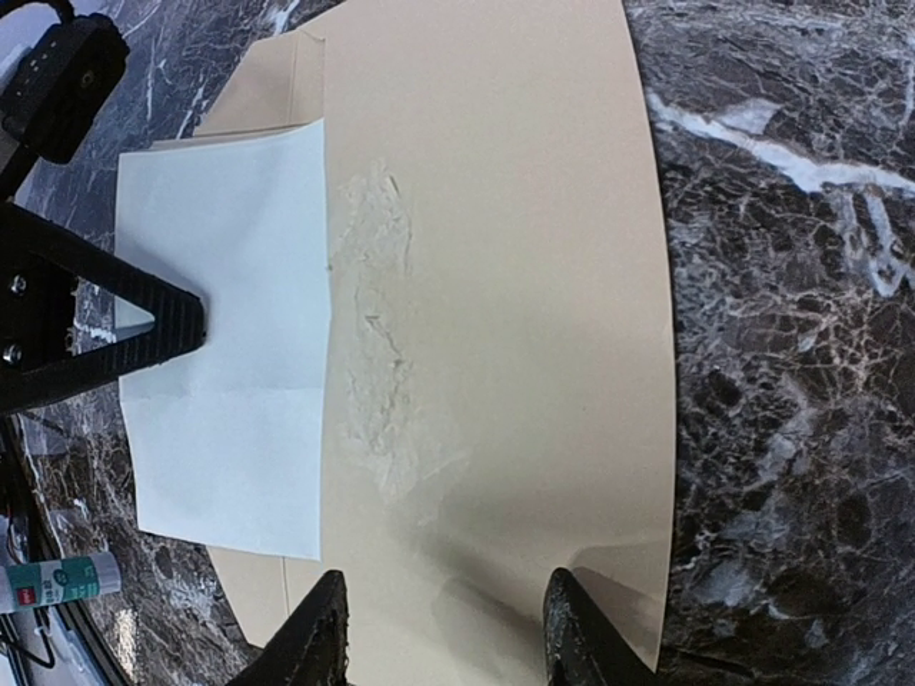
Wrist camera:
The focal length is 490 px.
The horizontal and vertical correction to target the envelope @ (501, 415) is 0.5 inches to the right and 1.1 inches up.
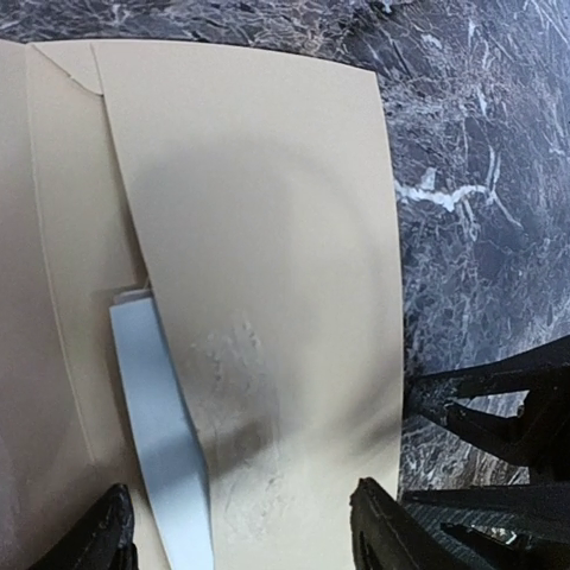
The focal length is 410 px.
The horizontal and vertical correction to target the envelope @ (35, 248) is 1.8 inches to the left and 2.4 inches up.
